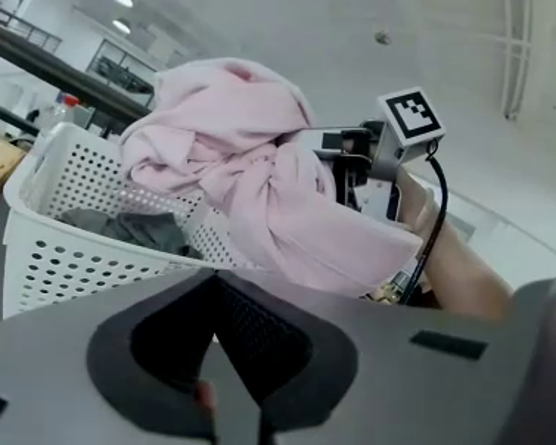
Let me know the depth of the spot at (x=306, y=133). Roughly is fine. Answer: Its depth is about 25 centimeters.
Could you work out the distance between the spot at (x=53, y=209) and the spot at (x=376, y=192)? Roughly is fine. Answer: About 50 centimeters, straight-line.
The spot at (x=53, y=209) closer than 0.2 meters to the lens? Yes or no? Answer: No.
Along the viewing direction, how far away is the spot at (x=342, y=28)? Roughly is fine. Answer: Looks like 263 centimeters.
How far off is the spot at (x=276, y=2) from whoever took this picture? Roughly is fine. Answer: 251 centimeters, roughly.
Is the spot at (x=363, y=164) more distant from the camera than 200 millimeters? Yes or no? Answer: Yes.
